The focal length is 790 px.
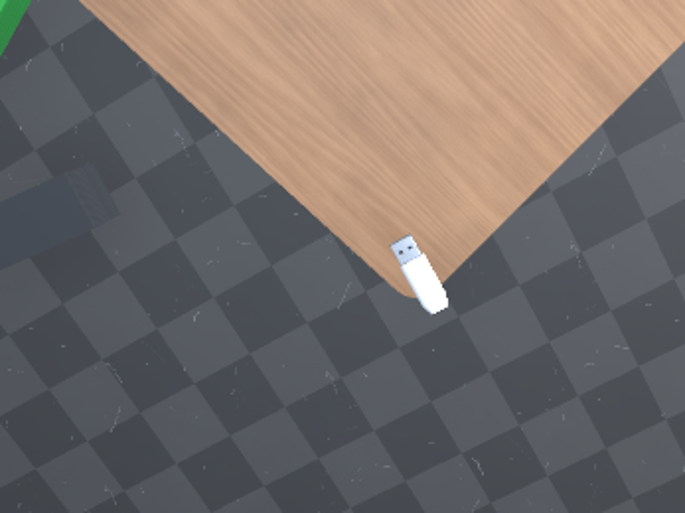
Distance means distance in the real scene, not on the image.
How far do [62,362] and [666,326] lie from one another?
333mm

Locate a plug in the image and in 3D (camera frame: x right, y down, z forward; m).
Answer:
(419, 275), at (0.040, 0.010, 0.407)

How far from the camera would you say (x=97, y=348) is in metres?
0.442

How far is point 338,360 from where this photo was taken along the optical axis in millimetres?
433

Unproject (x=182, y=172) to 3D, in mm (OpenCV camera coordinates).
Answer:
(-82, -43, 416)

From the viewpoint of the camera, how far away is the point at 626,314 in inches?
16.33

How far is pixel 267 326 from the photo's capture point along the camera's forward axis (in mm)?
432

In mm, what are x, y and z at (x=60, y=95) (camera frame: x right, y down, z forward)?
(-141, -80, 412)

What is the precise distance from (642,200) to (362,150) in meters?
0.147

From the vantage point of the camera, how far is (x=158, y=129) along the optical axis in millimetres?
412

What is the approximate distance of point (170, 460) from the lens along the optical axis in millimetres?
456

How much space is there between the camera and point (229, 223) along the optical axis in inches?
16.54

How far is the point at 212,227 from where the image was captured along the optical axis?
1.383 feet
